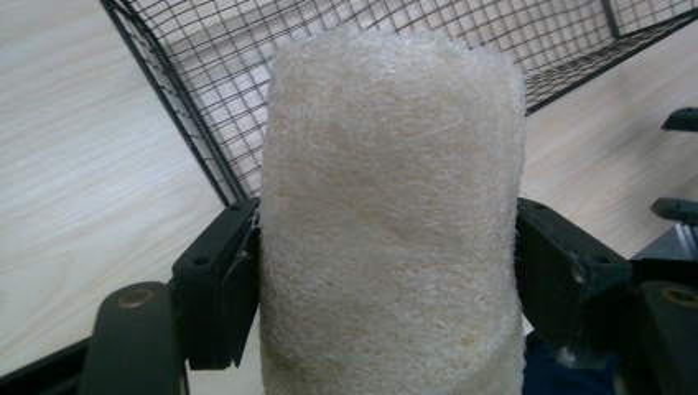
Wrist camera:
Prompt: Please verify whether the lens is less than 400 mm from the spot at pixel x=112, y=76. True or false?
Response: True

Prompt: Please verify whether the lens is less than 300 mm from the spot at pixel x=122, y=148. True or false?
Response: True

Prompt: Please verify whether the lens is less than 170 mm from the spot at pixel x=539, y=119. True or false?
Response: False

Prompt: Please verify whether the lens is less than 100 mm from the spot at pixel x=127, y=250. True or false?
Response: False

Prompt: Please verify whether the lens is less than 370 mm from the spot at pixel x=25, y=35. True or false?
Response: True

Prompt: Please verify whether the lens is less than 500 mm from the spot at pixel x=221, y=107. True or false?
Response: True

